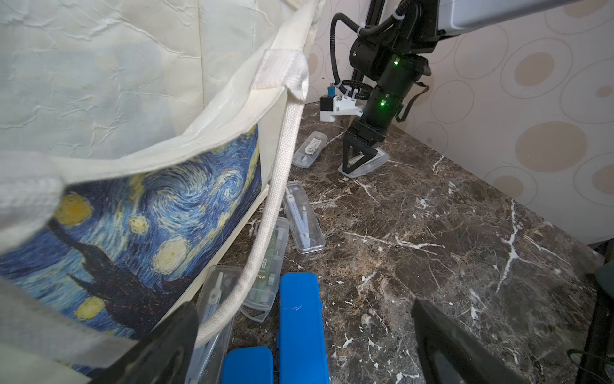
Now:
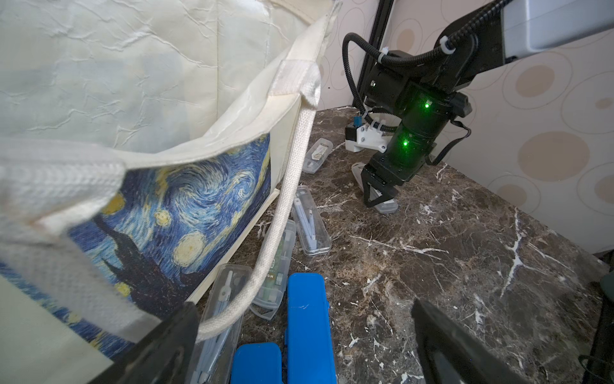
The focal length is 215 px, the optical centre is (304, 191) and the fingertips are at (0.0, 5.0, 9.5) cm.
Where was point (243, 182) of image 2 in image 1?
[230, 182]
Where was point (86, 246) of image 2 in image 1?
[46, 262]
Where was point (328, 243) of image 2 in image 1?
[322, 240]
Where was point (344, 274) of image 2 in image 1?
[338, 272]
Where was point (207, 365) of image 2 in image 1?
[196, 372]
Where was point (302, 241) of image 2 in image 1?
[295, 239]
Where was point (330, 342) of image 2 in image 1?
[324, 343]
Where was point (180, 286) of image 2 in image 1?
[163, 294]
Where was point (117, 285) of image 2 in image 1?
[88, 300]
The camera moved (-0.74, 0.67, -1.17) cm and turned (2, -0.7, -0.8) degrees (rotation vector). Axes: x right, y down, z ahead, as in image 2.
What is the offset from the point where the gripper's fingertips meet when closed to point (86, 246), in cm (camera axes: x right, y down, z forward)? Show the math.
In image 1: (46, 262)
Lens distortion: small
With the camera's turn undone = (46, 262) rotated by (-2, 0.7, 0.8) degrees = (48, 266)
Shift in x = 48 - 86 = -38 px
Pixels from centre = 48 - 304 = -256 px
Depth = (focal length · move right - pixels from centre · move ahead) / shift = (215 · (-0.74) - (-256) · (-1.17)) / (-38) = (-159.1 - 299.52) / (-38) = -458.62 / (-38) = 12.1 cm
Right of the camera ≈ -12.3 cm
Down from the camera ≈ 2.9 cm
From the fingertips = (right, down, depth) - fingertips = (-12.3, 2.9, 12.1) - (0.0, 5.0, 9.5) = (-12.3, -2.1, 2.6) cm
If I closed now, would that point be between the fingertips? no
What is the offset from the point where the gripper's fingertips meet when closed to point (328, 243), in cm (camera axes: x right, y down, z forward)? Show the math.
In image 1: (322, 240)
Lens distortion: small
With the camera's turn undone = (322, 240) rotated by (-2, 0.7, 0.8) degrees = (324, 248)
Shift in y = 248 - 243 = 5 px, too small to triangulate
Depth ≈ 33.9 cm
Right of the camera ≈ 3.7 cm
Down from the camera ≈ 7.7 cm
From the fingertips = (right, down, depth) - fingertips = (3.7, 7.7, 33.9) - (0.0, 5.0, 9.5) = (3.7, 2.7, 24.4) cm
If I closed now, would that point be between the fingertips? no
